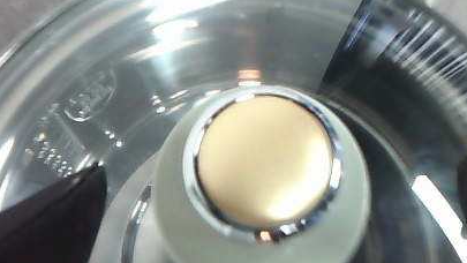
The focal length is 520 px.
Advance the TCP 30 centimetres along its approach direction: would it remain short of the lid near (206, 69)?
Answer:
No
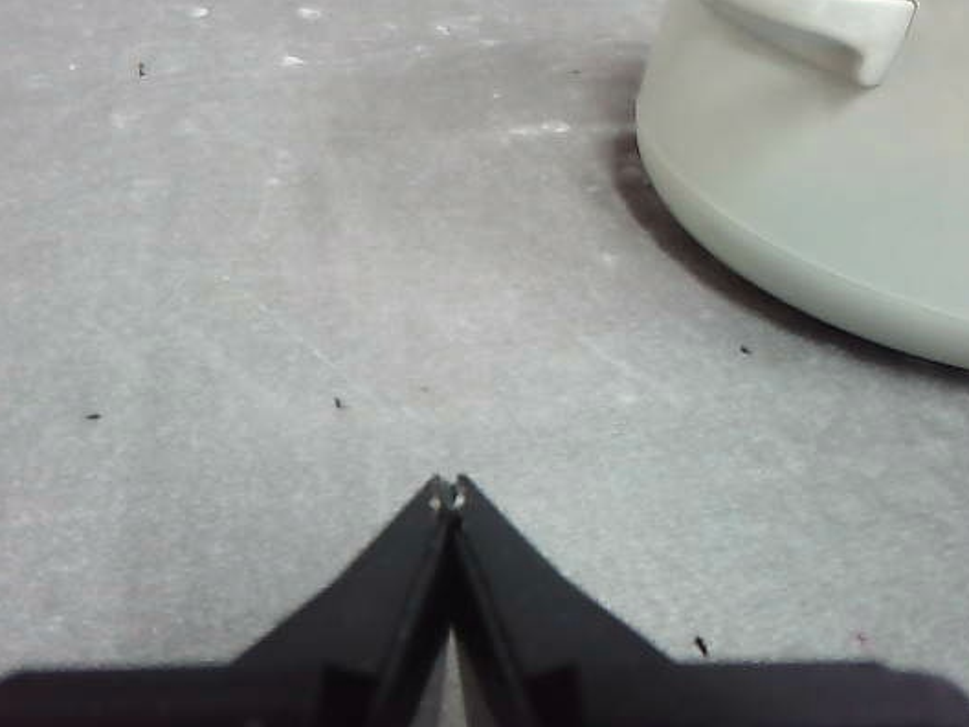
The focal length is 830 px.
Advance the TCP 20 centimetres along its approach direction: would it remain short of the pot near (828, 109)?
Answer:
No
